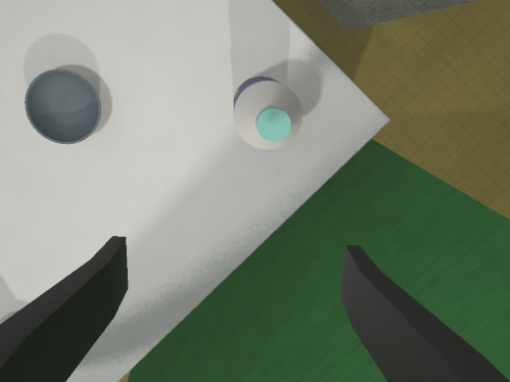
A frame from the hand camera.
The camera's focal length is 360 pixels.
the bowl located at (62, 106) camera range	47.0 cm
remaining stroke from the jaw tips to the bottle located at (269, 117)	19.3 cm
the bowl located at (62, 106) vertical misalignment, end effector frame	Up 0.7 cm
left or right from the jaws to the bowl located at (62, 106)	Left
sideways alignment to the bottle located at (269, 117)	Right 2.7 cm
